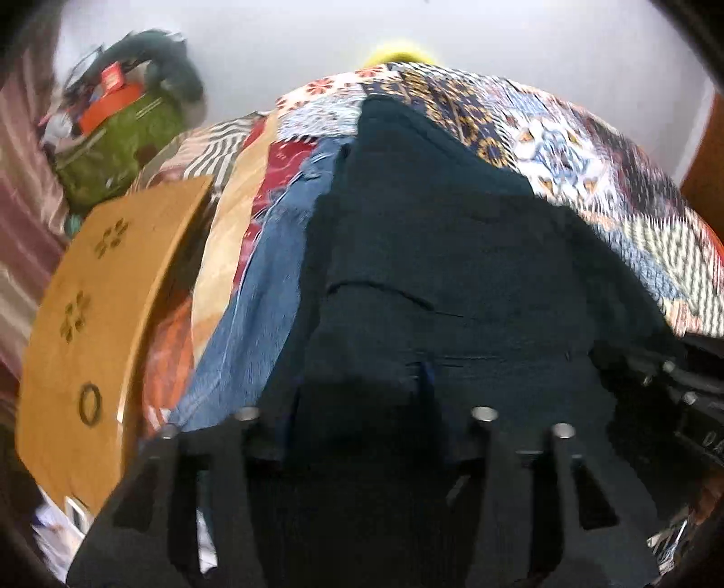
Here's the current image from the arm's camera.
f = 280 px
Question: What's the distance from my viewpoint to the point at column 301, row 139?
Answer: Around 22.6 centimetres.

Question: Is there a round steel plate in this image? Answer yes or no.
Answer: No.

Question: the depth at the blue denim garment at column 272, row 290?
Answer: Around 13.3 centimetres.

